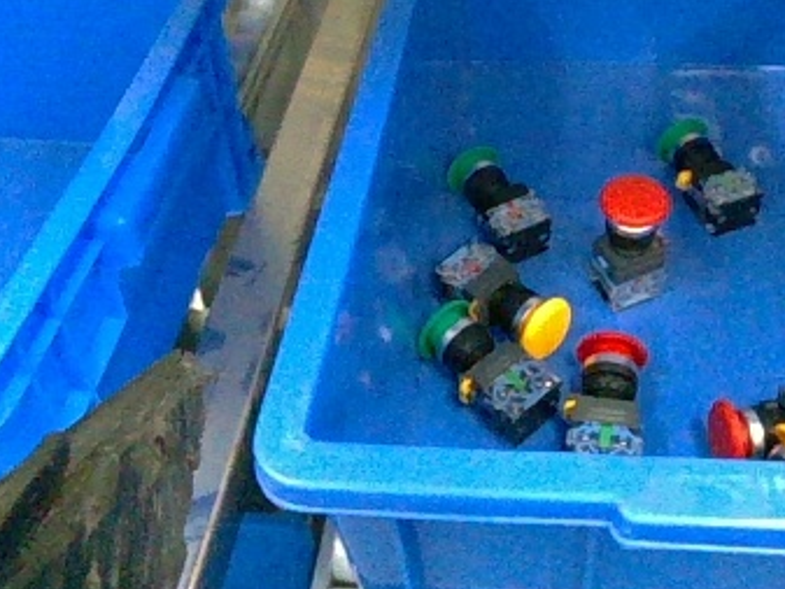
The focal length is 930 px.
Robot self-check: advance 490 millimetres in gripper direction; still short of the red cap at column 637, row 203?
no
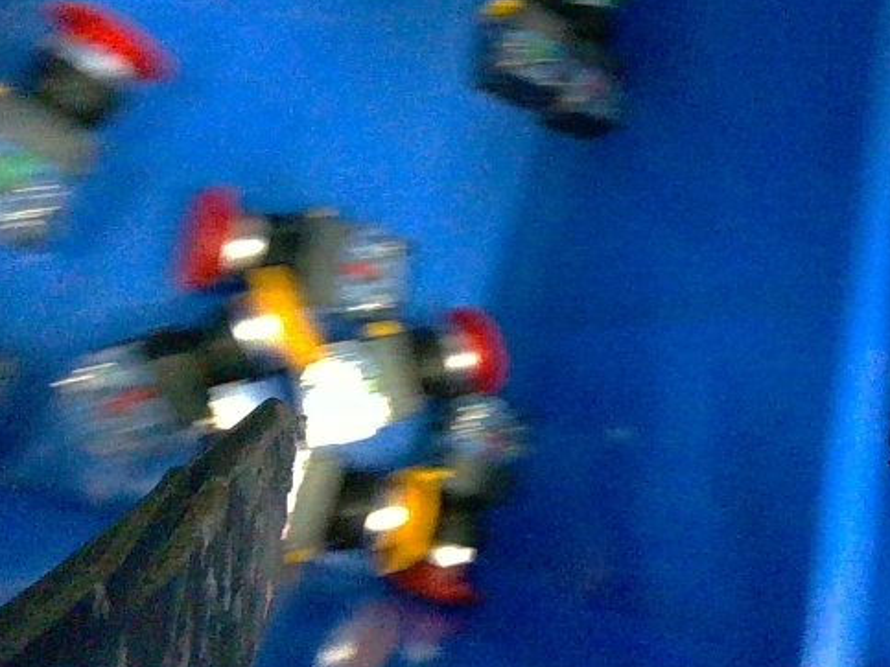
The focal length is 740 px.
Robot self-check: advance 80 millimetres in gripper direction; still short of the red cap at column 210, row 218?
yes
